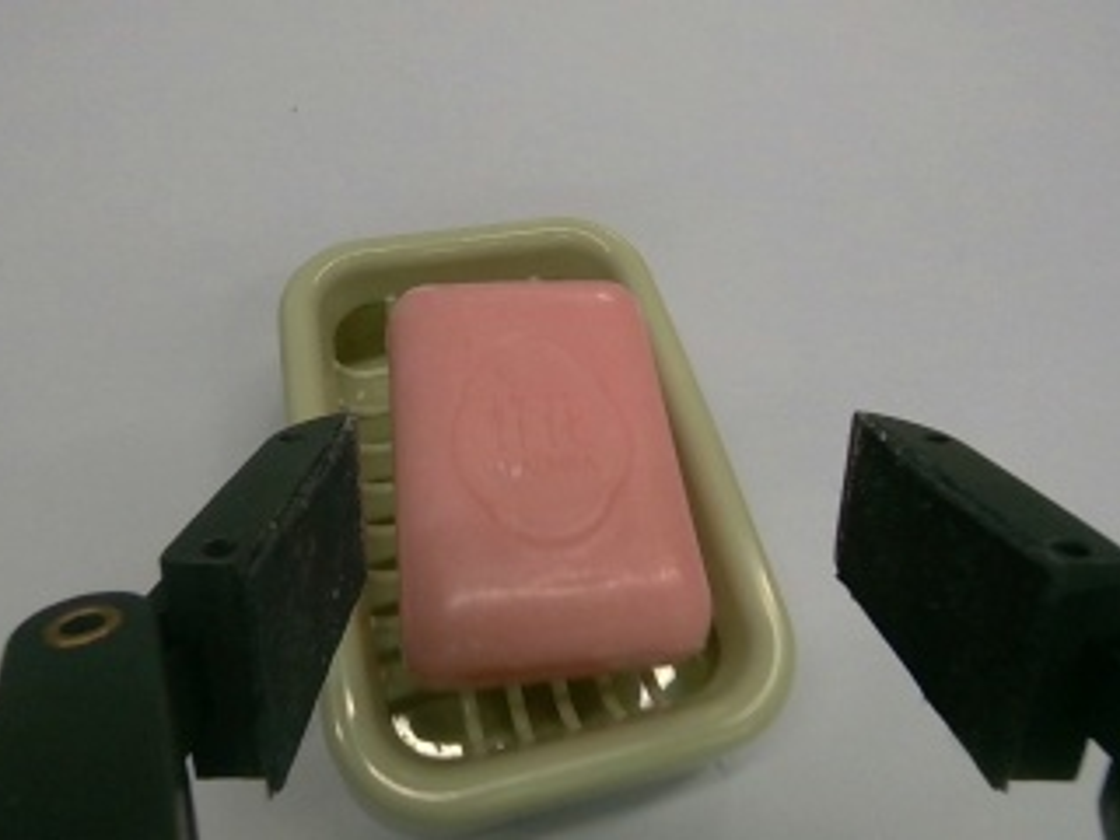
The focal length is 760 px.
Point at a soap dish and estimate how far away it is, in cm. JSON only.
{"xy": [463, 761], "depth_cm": 12.5}
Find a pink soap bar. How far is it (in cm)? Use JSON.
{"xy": [551, 554], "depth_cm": 12.6}
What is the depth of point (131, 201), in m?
0.215
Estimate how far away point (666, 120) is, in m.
0.250
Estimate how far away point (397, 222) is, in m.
0.219
